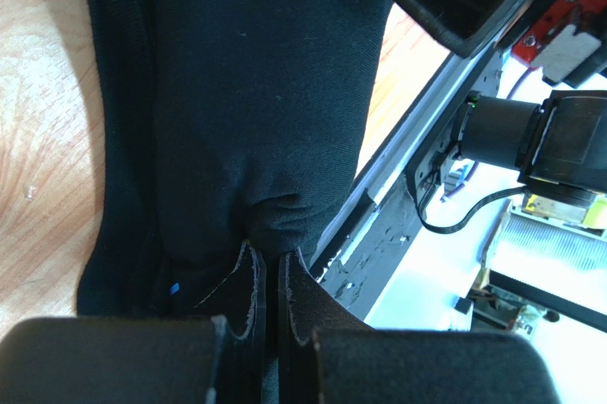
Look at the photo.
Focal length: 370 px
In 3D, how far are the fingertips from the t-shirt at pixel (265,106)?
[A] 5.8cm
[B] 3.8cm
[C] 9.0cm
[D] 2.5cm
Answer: A
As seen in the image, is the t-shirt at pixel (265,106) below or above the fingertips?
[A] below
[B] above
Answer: B
